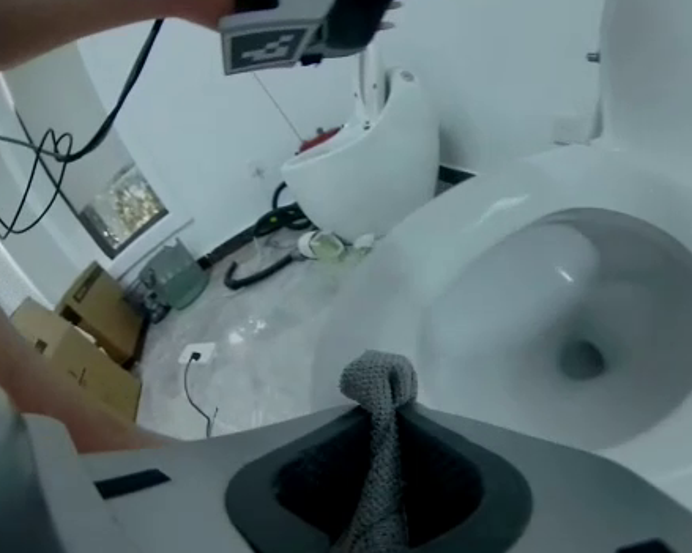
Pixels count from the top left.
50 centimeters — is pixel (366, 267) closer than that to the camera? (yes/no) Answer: Yes.
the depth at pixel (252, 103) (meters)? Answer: Around 1.323 meters.
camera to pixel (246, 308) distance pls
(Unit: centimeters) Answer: Around 112.8 centimeters.
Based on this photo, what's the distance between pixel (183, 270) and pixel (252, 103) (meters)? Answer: Around 1.131 meters.
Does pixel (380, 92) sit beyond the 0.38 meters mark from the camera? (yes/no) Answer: Yes.
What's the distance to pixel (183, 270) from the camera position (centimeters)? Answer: Around 144.5 centimeters.
